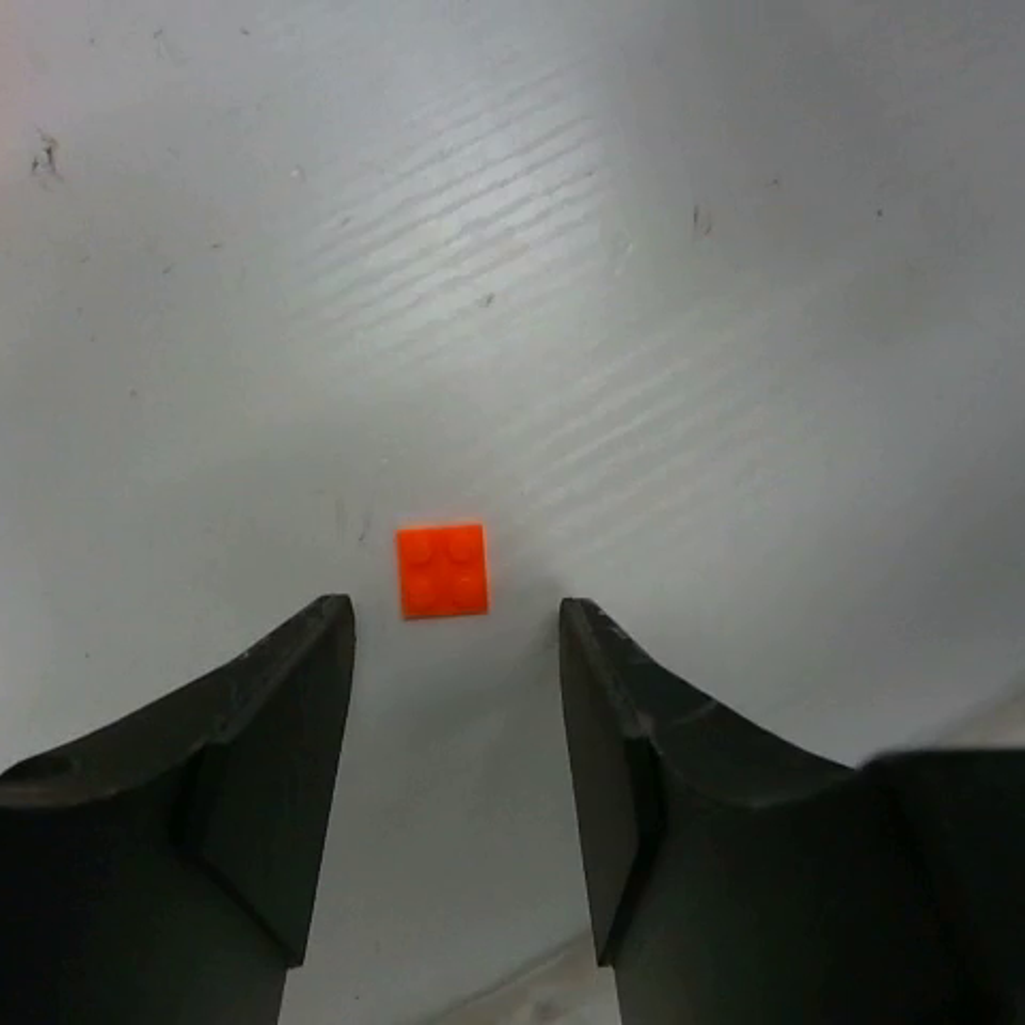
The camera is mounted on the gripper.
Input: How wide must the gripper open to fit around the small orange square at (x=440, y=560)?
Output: 16 millimetres, roughly.
